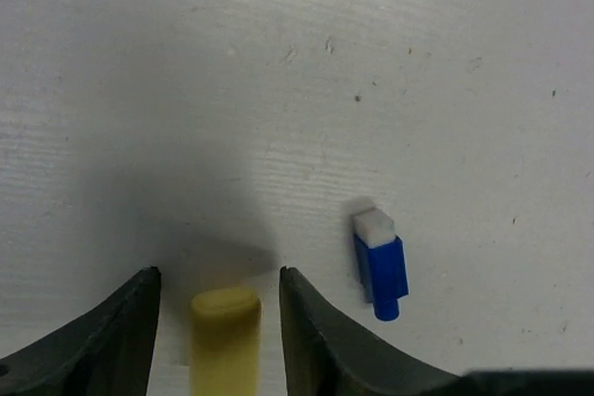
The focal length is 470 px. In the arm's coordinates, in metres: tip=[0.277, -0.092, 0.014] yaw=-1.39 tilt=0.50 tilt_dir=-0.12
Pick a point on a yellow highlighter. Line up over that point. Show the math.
Yellow highlighter: at (223, 314)
Going straight down, the gripper lands at: (223, 267)
Gap right in the image ≈ -0.002 m
Gap up in the image ≈ -0.009 m
Image right, in the arm's axes = (cos(yaw), sin(yaw)) = (cos(-1.39), sin(-1.39)) = (0.180, -0.984)
Image up, in the arm's axes = (-sin(yaw), cos(yaw)) = (0.984, 0.180)
Move = gap right · image right + gap up · image up = -0.002 · (0.180, -0.984) + (-0.009) · (0.984, 0.180) = (-0.009, 0.000) m
Target = tip + move = (0.277, -0.092) + (-0.009, 0.000) = (0.268, -0.092) m
Distance to move = √((-0.009)² + 0.000²) = 0.009 m
Lined up before moving (within 0.02 m)? 0.009 < 0.02, so yes
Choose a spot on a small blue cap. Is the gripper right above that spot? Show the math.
Small blue cap: at (381, 262)
Going straight down, the gripper lands at: (223, 267)
Gap right in the image ≈ 0.051 m
Gap up in the image ≈ 0.004 m
Image right, in the arm's axes = (cos(yaw), sin(yaw)) = (cos(-1.39), sin(-1.39)) = (0.180, -0.984)
Image up, in the arm's axes = (-sin(yaw), cos(yaw)) = (0.984, 0.180)
Move = gap right · image right + gap up · image up = 0.051 · (0.180, -0.984) + 0.004 · (0.984, 0.180) = (0.013, -0.049) m
Target = tip + move = (0.277, -0.092) + (0.013, -0.049) = (0.290, -0.141) m
Distance to move = √(0.013² + (-0.049)²) = 0.051 m
Lined up (within 0.02 m)? 0.051 ≥ 0.02, so no
